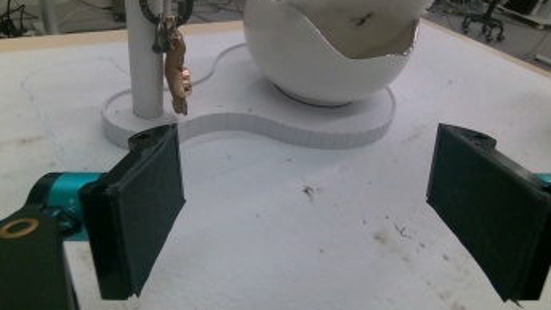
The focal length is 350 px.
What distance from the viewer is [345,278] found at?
18.0cm

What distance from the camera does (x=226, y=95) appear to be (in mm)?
275

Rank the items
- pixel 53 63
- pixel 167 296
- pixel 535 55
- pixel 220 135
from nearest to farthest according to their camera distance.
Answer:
pixel 167 296 → pixel 220 135 → pixel 53 63 → pixel 535 55

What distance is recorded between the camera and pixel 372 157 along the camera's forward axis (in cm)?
26.7

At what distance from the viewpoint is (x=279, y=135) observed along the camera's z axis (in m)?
0.26

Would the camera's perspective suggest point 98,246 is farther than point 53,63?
No

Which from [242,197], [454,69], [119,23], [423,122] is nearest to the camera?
[242,197]

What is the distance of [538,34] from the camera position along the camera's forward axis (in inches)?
131.66

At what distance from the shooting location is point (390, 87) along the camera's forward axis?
374mm

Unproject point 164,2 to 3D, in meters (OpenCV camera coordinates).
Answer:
(-0.062, -0.086, 0.191)

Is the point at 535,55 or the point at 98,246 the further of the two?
the point at 535,55

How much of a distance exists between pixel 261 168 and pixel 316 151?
0.05 m

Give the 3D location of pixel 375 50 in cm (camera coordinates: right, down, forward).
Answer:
(8.4, -8.8, 28.8)

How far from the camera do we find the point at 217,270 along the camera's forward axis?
0.561 ft

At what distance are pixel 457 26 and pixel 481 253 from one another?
3608 millimetres

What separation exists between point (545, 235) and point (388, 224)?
0.15 m

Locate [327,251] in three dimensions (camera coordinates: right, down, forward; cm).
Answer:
(2.8, 5.3, 19.2)

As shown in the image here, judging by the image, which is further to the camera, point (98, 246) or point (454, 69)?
point (454, 69)

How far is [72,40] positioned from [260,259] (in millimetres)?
288

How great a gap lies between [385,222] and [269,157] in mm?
87

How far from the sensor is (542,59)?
9.157 ft

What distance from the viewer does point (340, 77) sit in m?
0.24

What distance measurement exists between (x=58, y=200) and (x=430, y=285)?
18.1cm
